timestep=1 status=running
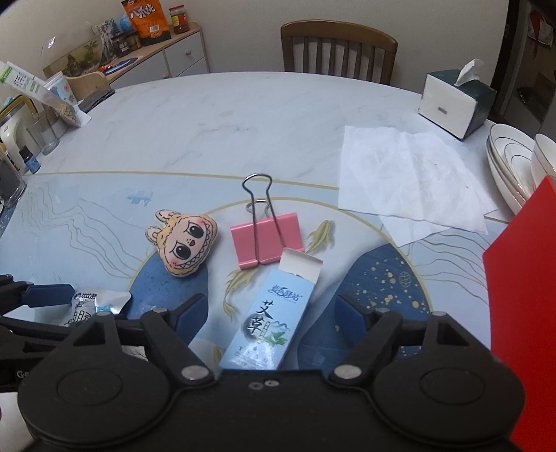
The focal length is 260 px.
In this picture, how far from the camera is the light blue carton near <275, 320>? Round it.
14 cm
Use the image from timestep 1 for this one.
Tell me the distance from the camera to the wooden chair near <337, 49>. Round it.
82 cm
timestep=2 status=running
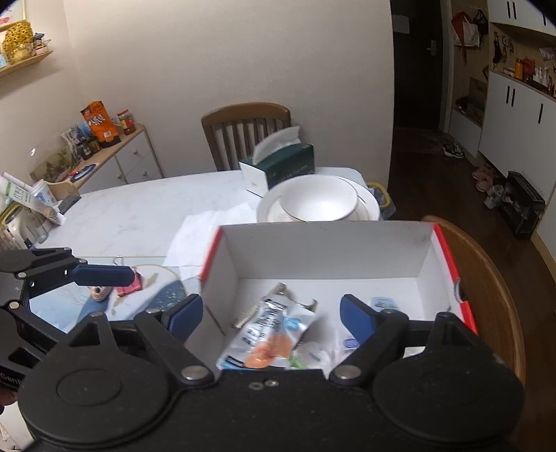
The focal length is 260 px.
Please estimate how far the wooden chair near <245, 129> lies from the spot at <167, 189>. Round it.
70 cm
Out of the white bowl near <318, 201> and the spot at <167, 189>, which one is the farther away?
the spot at <167, 189>
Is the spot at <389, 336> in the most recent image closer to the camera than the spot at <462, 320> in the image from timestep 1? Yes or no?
yes
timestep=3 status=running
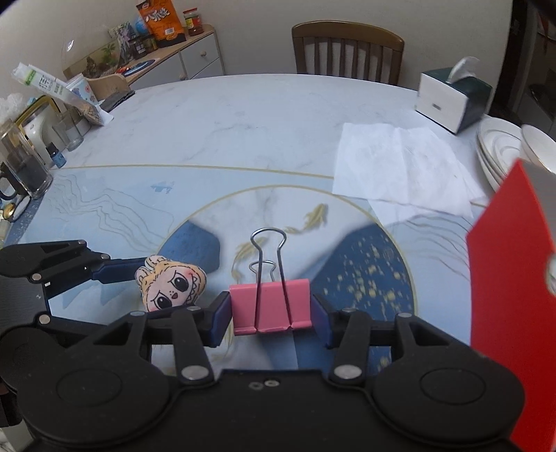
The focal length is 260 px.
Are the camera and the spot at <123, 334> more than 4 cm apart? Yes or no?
yes
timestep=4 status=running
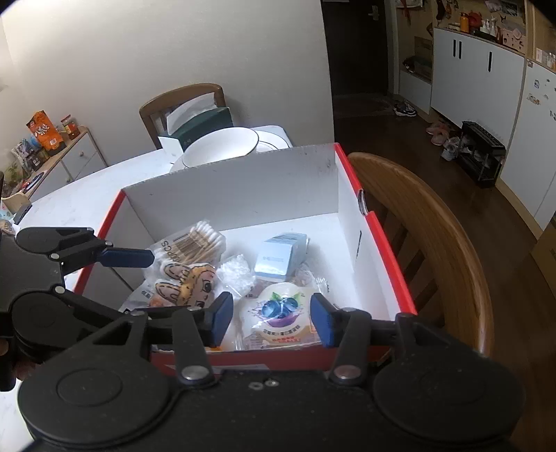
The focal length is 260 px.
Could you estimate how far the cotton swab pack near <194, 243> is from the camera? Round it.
26 cm
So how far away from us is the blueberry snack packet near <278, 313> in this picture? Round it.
21 cm
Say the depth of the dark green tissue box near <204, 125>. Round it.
49 cm
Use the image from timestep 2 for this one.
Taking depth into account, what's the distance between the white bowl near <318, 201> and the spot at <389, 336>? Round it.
35 cm
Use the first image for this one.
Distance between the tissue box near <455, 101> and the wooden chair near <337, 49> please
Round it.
80 cm
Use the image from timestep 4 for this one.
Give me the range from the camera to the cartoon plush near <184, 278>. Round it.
20 cm
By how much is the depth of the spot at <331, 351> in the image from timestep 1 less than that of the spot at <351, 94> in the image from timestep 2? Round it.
88 cm
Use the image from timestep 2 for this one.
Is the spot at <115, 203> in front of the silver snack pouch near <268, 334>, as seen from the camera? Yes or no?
no
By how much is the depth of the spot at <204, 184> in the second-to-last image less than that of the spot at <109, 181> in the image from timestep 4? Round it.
27 cm
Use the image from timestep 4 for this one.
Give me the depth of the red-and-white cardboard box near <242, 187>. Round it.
31 cm
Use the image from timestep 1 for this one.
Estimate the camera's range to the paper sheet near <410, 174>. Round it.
24 cm
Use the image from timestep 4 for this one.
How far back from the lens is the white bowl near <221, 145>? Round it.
39 cm
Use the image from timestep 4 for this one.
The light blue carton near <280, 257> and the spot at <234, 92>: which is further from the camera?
the spot at <234, 92>
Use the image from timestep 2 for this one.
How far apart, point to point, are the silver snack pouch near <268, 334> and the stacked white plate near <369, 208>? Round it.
27 cm
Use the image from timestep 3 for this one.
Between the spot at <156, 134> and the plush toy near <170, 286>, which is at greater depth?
the spot at <156, 134>
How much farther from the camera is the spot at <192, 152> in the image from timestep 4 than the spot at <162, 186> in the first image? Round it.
11 cm
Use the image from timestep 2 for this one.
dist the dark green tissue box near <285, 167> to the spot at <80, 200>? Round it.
76 cm
